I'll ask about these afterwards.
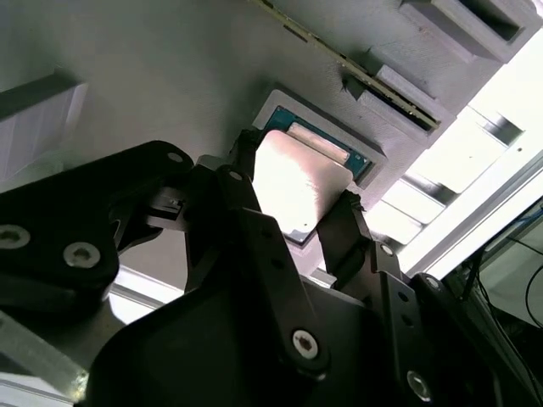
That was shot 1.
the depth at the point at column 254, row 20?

127 mm

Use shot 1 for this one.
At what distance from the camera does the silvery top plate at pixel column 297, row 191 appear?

146 mm

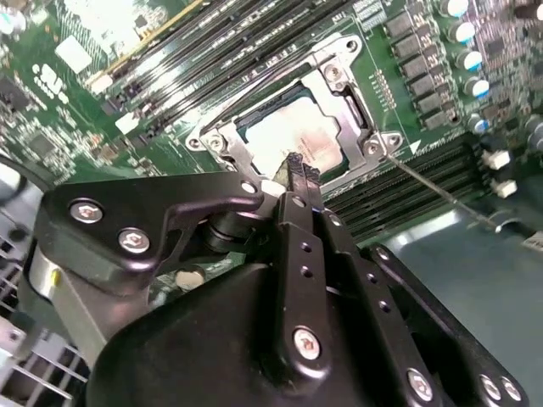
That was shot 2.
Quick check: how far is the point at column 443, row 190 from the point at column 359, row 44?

98 mm

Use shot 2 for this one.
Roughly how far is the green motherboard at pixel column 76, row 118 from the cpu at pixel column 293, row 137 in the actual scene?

116 mm

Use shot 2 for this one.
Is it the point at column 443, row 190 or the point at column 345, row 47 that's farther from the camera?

the point at column 443, row 190

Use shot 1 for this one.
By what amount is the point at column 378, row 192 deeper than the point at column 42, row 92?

41 mm

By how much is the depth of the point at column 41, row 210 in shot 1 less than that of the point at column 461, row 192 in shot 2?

130 mm

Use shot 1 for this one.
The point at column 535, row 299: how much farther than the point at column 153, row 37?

1073 mm

